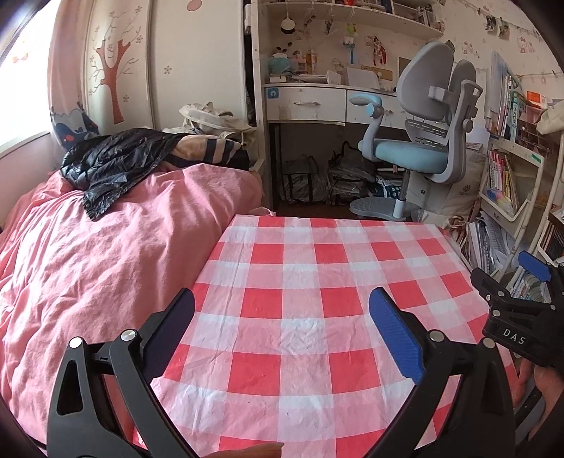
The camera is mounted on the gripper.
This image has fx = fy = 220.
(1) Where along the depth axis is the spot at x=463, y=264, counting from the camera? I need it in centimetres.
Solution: That's 31.3 cm.
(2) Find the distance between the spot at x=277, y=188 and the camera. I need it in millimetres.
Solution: That's 1391 mm.
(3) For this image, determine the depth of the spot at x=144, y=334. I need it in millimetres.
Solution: About 68 mm from the camera.
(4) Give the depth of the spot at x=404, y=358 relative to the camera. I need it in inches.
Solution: Approximately 2.7 in.
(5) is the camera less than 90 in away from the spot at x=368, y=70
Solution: yes
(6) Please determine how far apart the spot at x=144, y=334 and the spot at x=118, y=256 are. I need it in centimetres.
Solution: 31.3 cm or so.
